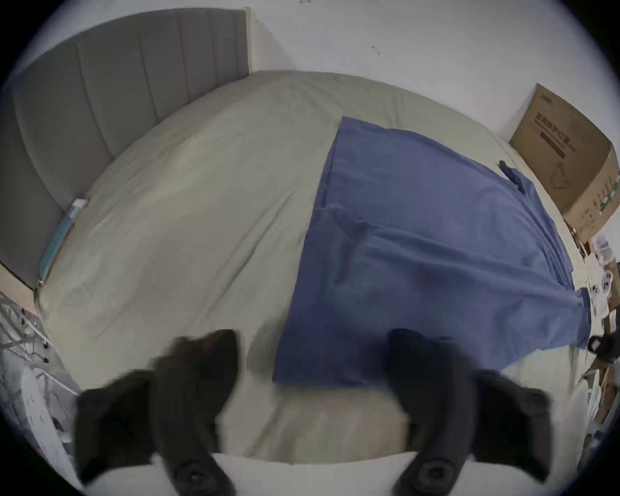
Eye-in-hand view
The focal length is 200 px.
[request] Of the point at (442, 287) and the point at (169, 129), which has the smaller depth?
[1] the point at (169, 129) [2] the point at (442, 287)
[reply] [2]
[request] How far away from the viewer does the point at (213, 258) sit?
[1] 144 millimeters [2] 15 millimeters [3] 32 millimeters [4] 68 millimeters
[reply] [1]
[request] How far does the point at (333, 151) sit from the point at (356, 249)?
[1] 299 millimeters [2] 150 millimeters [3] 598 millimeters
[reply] [2]
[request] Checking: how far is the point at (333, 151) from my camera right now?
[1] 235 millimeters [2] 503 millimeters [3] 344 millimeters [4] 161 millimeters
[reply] [1]
